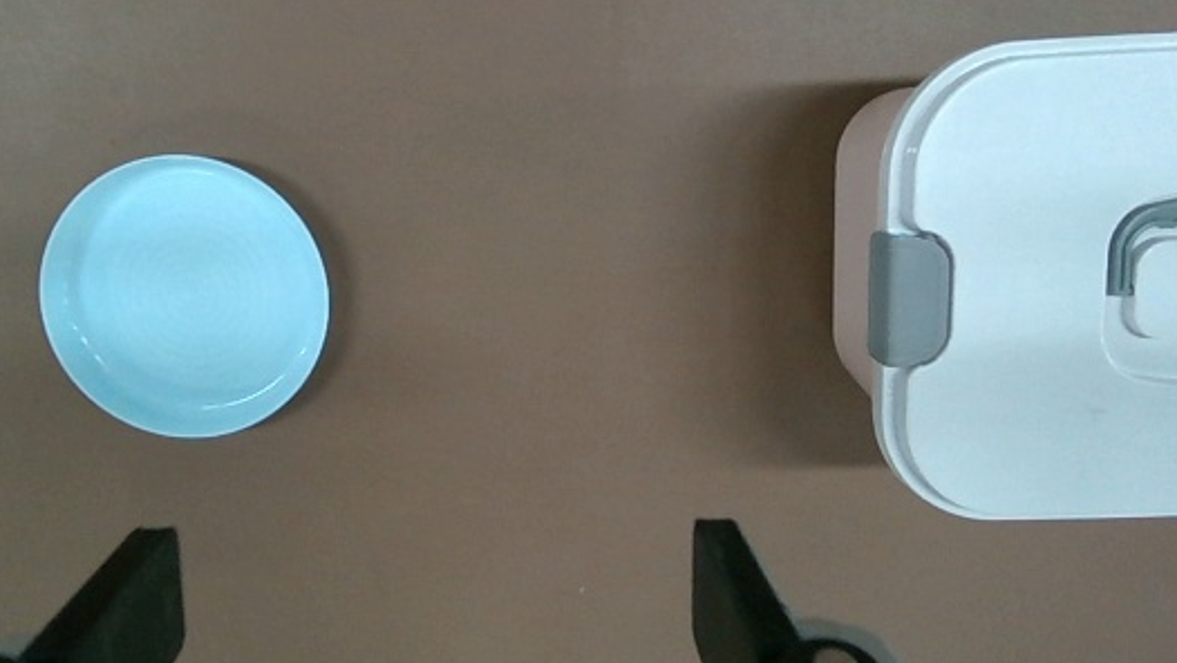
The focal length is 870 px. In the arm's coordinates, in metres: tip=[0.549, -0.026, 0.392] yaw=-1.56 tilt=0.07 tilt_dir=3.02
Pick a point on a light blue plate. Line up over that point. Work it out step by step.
Light blue plate: pixel (184, 299)
Going straight down, the gripper lands at: (487, 212)
Error right in the picture: about -0.200 m
Error up in the picture: about -0.053 m
Picture right, in the arm's axes = (cos(yaw), sin(yaw)) = (cos(-1.56), sin(-1.56)) = (0.011, -1.000)
Picture up, in the arm's axes = (-sin(yaw), cos(yaw)) = (1.000, 0.011)
Move = error right * picture right + error up * picture up = -0.200 * (0.011, -1.000) + (-0.053) * (1.000, 0.011) = (-0.055, 0.199) m
Goal = tip + move = (0.549, -0.026) + (-0.055, 0.199) = (0.494, 0.173) m
Distance to move = sqrt((-0.055)^2 + 0.199^2) = 0.206 m
Lined up to begin with (within 0.02 m)? 0.206 >= 0.02, so no
